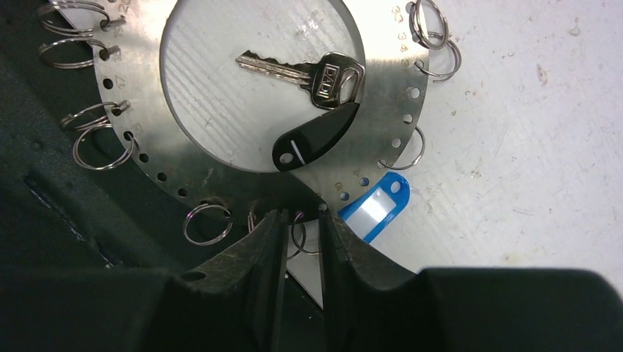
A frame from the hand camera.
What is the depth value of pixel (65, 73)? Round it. About 5 inches.
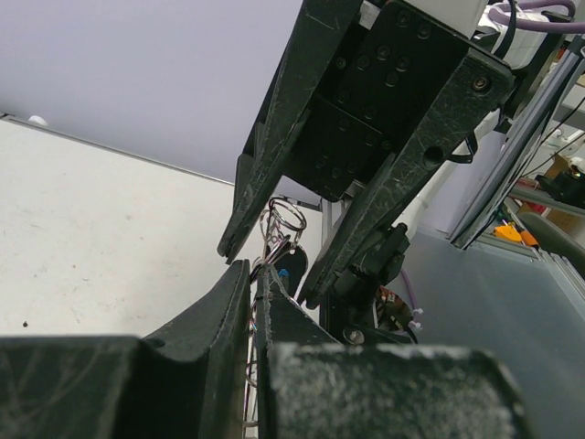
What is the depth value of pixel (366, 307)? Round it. About 23 inches.
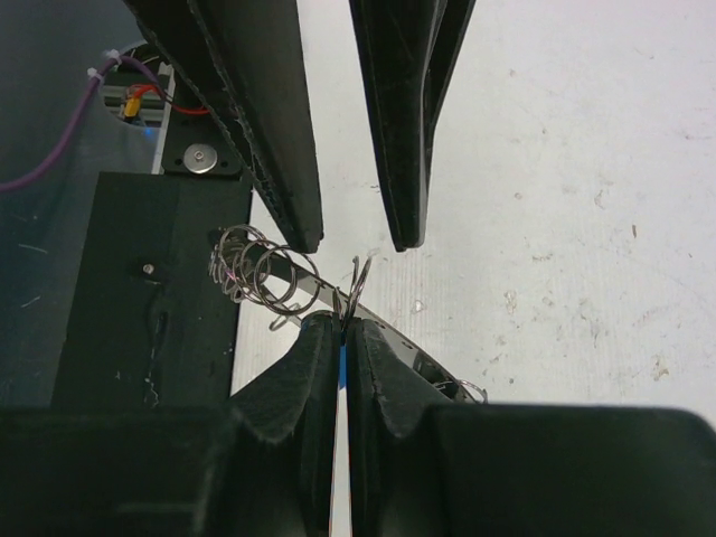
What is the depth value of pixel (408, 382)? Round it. About 4 inches.
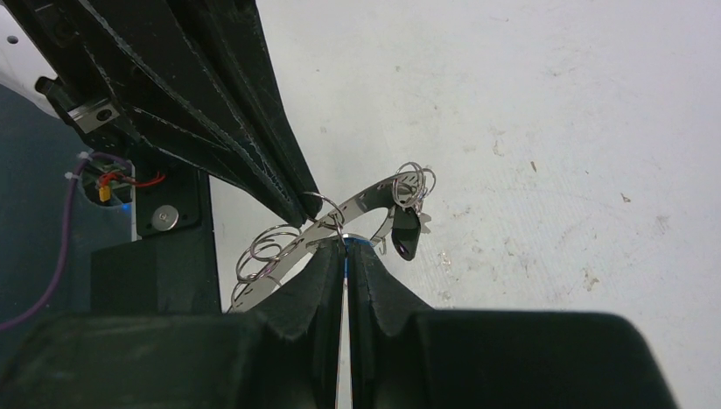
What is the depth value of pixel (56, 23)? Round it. About 4 inches.
